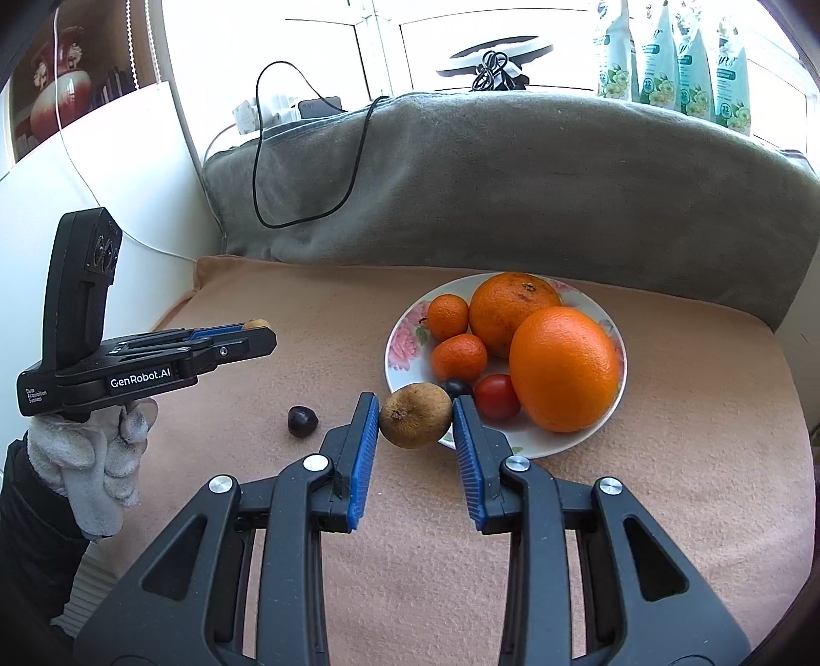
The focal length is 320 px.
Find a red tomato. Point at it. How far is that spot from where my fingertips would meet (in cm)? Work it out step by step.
Where the fingertips would meet: pixel (414, 410), depth ≈ 12.9 cm
Red tomato: pixel (495, 397), depth ≈ 19.3 cm
Ahead = object depth − fingertip depth = 19.3 − 12.9 = 6.4 cm
Right of the fingertips ≈ 5.2 cm
Down from the fingertips ≈ 1.0 cm
Distance = √(ahead² + right² + down²) = √(6.4² + 5.2² + 1.0²) = 8.3 cm
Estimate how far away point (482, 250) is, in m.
0.300
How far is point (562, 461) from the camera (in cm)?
17.2
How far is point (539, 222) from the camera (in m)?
0.256
